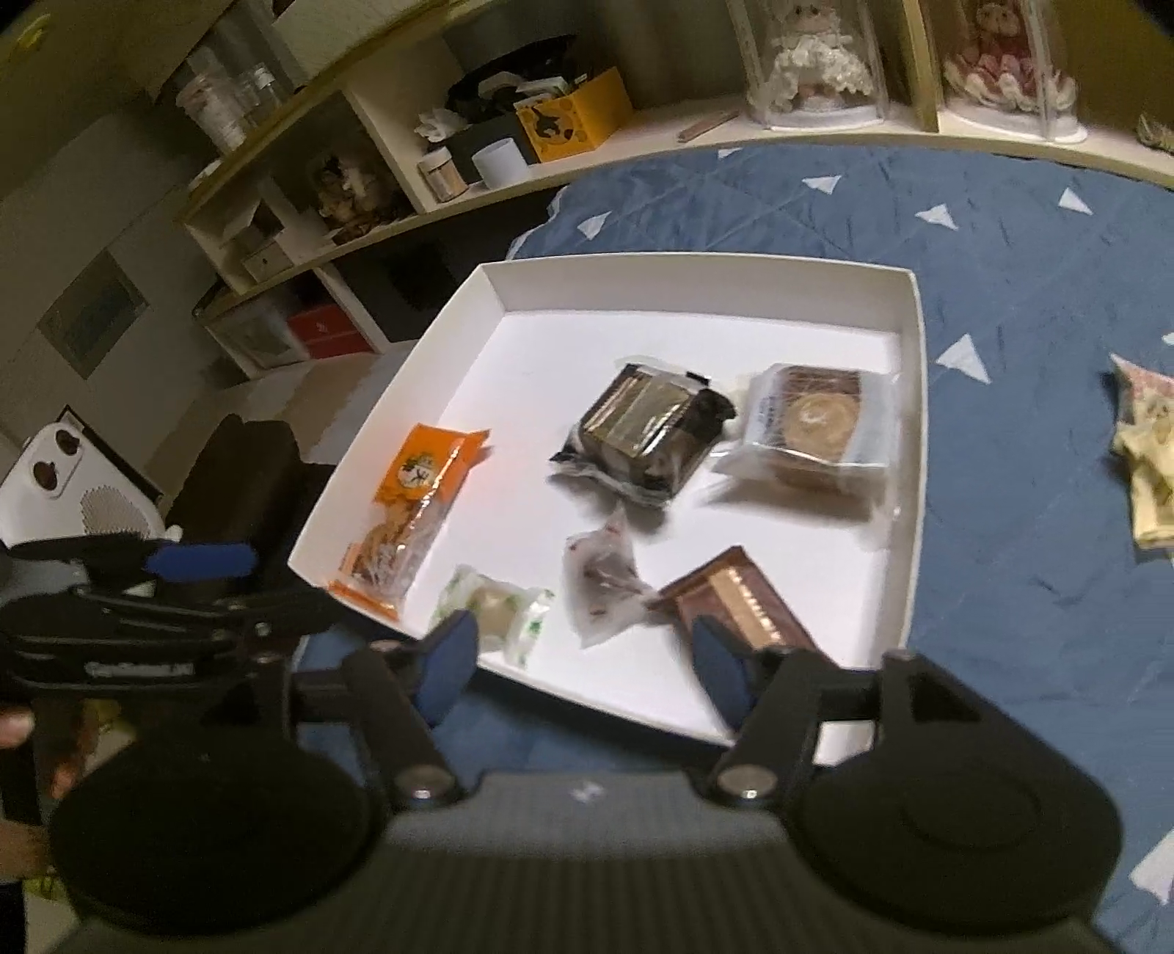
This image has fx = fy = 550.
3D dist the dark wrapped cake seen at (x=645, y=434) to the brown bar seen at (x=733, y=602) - 4 in
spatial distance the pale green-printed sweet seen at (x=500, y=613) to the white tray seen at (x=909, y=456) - 8 in
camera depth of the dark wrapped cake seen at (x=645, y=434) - 11 in
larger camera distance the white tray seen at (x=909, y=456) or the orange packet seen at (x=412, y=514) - The orange packet
